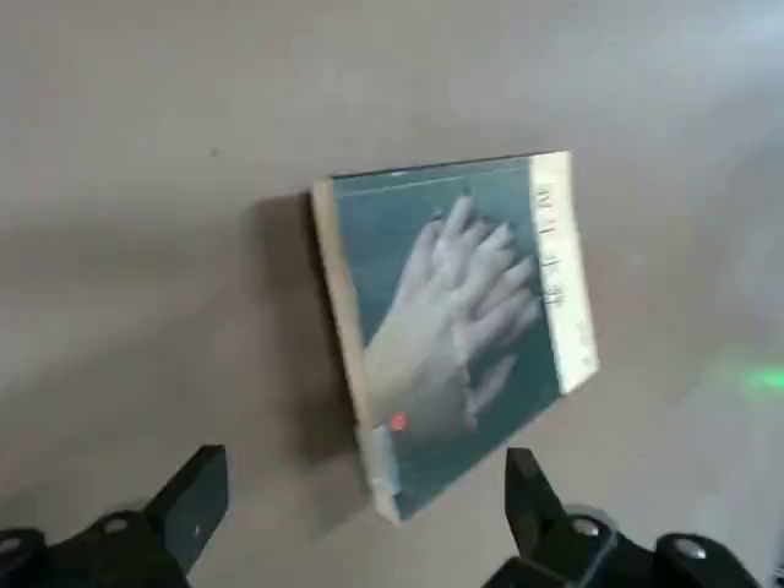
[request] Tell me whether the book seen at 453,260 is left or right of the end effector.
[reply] Right, no doubt.
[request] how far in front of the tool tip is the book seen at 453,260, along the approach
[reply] 0.105 m in the pointing direction.
